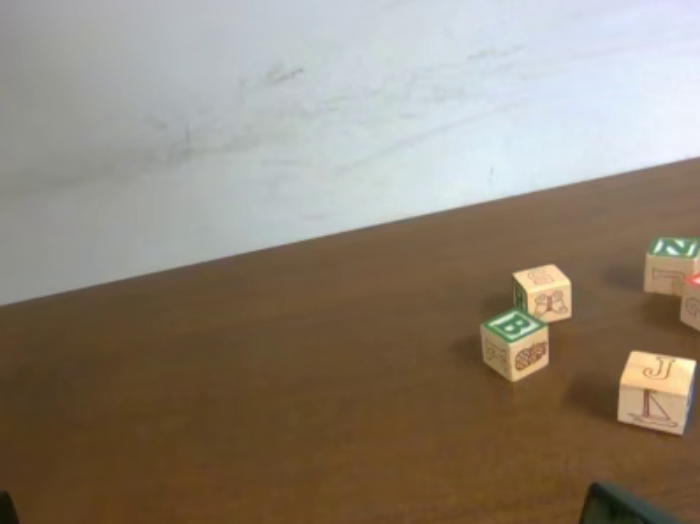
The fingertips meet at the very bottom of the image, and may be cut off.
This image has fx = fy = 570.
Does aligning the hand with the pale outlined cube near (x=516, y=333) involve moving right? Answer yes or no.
Yes.
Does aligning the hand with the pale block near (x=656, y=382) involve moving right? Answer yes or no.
Yes.
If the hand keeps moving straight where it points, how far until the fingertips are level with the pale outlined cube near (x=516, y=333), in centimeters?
Approximately 24.5 cm.
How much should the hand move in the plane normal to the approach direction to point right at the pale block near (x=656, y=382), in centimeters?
In the gripper frame, pointing the fingers straight at the pale block near (x=656, y=382) calls for a shift of 18.2 cm right and 8.8 cm down.
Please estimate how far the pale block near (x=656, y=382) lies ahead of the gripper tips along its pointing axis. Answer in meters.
Around 0.177 m forward.
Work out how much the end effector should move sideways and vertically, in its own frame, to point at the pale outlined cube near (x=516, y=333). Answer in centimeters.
It's 13.2 cm right and 9.5 cm down in the gripper's frame.
